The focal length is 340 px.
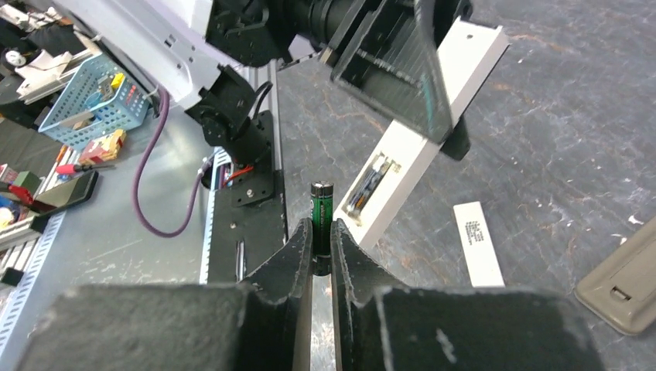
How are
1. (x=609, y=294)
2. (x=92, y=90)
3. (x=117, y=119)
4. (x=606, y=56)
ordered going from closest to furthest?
(x=609, y=294) < (x=606, y=56) < (x=117, y=119) < (x=92, y=90)

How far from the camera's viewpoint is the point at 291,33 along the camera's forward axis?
314mm

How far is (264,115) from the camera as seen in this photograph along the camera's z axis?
602 millimetres

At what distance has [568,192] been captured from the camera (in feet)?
1.136

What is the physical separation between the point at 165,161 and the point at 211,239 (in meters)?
0.248

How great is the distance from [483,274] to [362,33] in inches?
10.01

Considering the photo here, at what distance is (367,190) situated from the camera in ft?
0.699

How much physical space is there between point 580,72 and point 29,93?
1501mm

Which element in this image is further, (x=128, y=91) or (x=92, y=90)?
(x=92, y=90)

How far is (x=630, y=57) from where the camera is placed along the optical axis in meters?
0.414

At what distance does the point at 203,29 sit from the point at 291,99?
30.8 centimetres

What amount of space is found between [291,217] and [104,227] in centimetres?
36.9

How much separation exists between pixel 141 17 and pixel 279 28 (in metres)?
0.180

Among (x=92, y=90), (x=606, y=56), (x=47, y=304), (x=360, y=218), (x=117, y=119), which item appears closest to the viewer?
(x=360, y=218)

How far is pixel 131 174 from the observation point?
65.1 centimetres

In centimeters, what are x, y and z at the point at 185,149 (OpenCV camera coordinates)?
(-26.9, -7.1, 63.7)

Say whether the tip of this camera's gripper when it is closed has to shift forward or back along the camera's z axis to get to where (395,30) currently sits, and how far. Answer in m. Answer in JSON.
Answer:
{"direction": "forward", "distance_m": 0.063}

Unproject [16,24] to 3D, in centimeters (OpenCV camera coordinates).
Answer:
(-100.5, -52.7, 108.1)

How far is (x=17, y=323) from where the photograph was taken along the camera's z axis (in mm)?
517

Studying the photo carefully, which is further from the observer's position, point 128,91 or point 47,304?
point 128,91

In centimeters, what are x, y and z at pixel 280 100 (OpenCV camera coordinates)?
(-8.6, -16.0, 62.5)

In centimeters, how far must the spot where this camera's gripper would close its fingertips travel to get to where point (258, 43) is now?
21.8

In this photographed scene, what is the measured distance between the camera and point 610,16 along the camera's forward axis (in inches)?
18.27

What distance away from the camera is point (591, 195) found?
0.337 meters

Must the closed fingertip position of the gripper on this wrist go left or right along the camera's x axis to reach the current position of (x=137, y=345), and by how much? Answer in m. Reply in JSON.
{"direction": "left", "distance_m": 0.016}

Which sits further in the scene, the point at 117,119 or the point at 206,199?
the point at 117,119

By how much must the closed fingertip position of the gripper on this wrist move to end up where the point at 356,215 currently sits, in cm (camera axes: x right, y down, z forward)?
(2.1, 0.2, 6.6)
